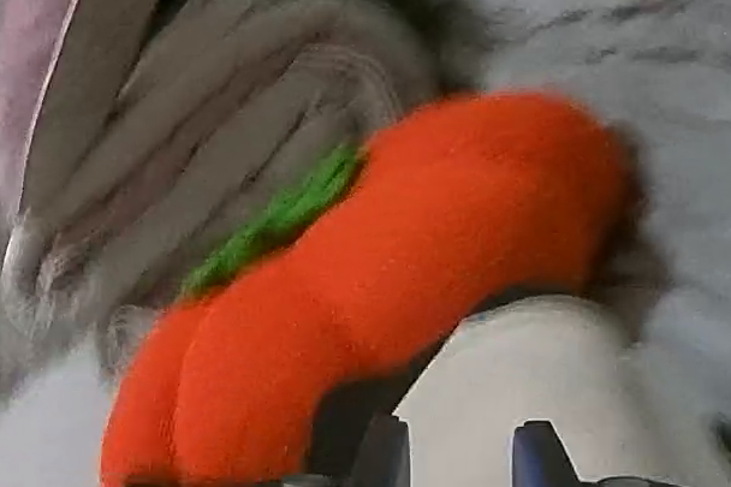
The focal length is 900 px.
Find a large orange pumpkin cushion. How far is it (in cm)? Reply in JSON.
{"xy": [477, 197], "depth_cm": 43.8}
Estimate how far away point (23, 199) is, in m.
0.854
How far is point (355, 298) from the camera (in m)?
0.421
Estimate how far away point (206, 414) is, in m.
0.432
